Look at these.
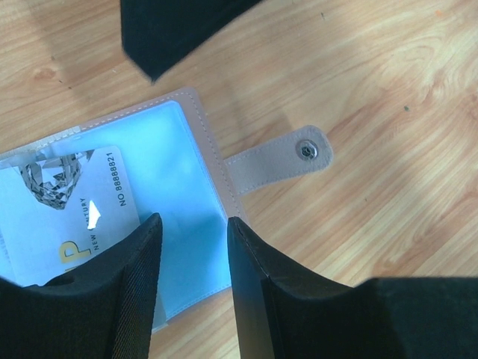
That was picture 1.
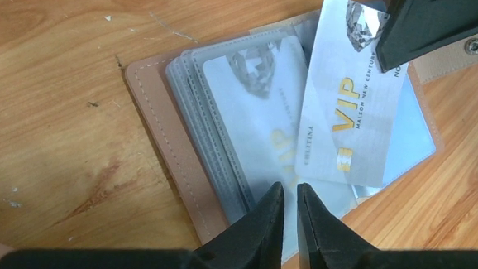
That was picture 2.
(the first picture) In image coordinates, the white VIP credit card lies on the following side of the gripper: left.
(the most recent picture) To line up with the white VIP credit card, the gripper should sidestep right.
